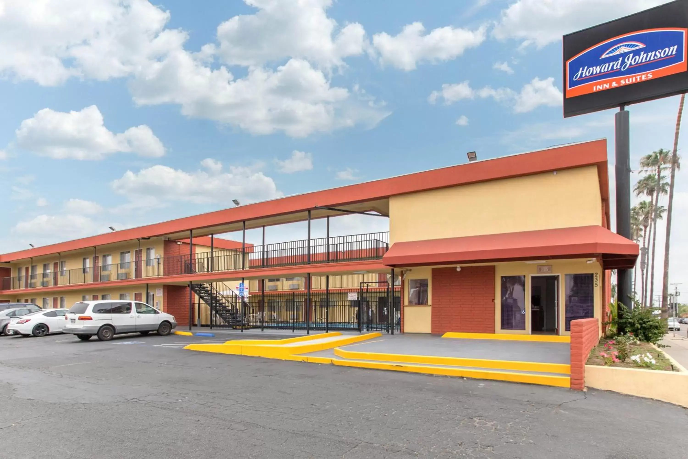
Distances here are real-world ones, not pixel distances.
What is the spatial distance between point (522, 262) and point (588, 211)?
8.62 feet

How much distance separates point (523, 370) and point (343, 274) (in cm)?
1189

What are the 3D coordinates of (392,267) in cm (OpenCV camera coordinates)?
(184, 144, 1836)

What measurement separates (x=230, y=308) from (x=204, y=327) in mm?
1810

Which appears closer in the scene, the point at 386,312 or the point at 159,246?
the point at 386,312

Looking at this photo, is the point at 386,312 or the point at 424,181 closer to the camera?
the point at 424,181

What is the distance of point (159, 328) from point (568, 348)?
17.4 m

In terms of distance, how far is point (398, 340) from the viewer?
636 inches

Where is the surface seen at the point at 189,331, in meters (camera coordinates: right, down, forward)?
(-7.66, 5.05, 24.06)

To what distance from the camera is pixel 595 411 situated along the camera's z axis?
7.64m

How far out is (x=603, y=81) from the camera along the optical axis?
57.0ft

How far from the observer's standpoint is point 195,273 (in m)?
27.4

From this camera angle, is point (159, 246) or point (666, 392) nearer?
point (666, 392)

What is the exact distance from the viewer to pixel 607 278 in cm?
2428

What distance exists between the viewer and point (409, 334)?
18328 millimetres

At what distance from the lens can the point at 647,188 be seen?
5747 centimetres

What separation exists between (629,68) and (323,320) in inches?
775

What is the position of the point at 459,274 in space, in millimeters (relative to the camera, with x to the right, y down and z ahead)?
(4171, 1616, 17531)

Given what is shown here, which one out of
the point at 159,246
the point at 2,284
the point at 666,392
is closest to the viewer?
the point at 666,392

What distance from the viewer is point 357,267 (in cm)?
1988

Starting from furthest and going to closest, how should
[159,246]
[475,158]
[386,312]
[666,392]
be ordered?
[159,246]
[386,312]
[475,158]
[666,392]

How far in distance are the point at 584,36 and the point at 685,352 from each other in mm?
13862

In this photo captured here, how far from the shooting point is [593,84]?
17.6 m
